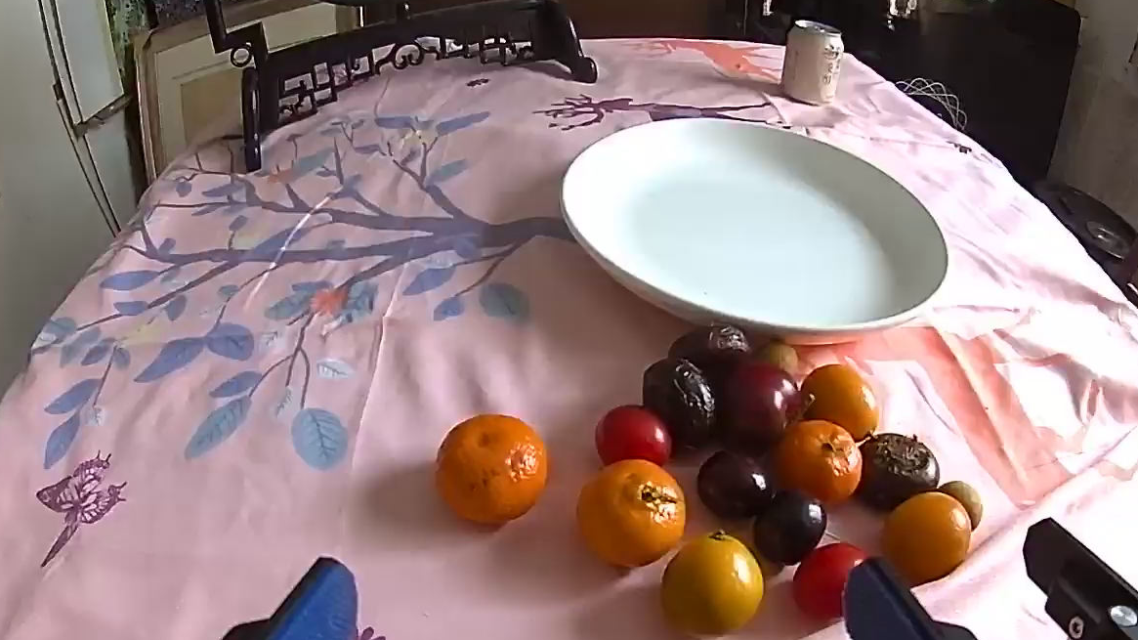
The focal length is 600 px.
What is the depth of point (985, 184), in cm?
46.2
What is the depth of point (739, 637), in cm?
20.3
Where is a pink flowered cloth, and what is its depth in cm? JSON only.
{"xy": [236, 402], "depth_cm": 28.0}
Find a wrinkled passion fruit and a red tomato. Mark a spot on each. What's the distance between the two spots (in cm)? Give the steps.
Wrinkled passion fruit: at (899, 463), depth ≈ 23.5 cm
Red tomato: at (627, 433), depth ≈ 24.3 cm
Offset in the image plane ≈ 11.9 cm
Depth offset = 24.3 - 23.5 = 0.8 cm
Total distance = sqrt(offset in the image plane^2 + depth offset^2) = sqrt(11.9^2 + 0.8^2) = 11.9 cm
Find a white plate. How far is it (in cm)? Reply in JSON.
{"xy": [774, 230], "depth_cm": 38.2}
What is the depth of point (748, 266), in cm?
35.3
